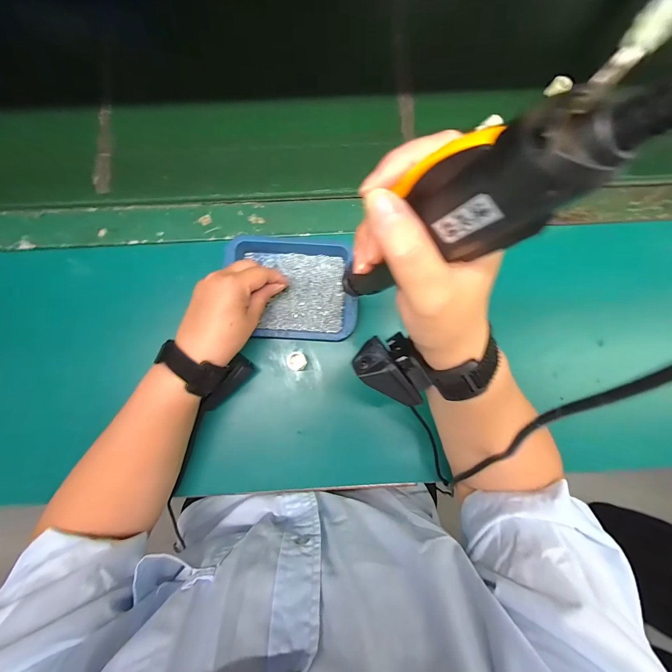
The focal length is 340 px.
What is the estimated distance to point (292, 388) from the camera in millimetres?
404

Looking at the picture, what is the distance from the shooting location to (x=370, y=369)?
237mm

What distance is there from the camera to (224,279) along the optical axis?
32.4 cm

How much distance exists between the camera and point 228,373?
364mm

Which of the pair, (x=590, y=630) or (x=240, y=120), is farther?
(x=240, y=120)

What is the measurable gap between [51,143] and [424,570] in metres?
1.416

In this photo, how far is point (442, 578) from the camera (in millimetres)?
253

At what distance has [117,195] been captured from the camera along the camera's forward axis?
0.447 meters

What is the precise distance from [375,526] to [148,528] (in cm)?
23.9

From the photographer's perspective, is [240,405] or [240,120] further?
[240,120]

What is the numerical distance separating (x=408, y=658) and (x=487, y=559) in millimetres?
99

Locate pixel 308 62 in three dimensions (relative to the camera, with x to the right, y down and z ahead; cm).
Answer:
(-4.9, -49.0, 60.4)

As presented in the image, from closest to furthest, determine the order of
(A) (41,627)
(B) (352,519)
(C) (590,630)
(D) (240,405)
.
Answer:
(C) (590,630) < (A) (41,627) < (B) (352,519) < (D) (240,405)

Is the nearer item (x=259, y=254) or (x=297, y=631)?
(x=297, y=631)

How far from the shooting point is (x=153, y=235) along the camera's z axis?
16.78 inches

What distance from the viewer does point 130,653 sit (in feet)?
0.699

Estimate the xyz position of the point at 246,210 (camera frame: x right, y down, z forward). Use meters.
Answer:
(-0.114, -0.161, 0.431)

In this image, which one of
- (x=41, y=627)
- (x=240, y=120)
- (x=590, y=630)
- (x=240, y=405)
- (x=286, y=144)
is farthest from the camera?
(x=286, y=144)

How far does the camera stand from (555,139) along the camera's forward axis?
89 millimetres

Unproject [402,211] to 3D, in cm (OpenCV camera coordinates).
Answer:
(2.8, -5.3, 14.4)

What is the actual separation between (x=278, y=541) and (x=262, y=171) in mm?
570

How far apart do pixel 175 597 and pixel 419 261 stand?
11.55 inches

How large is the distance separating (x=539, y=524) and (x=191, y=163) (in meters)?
0.611
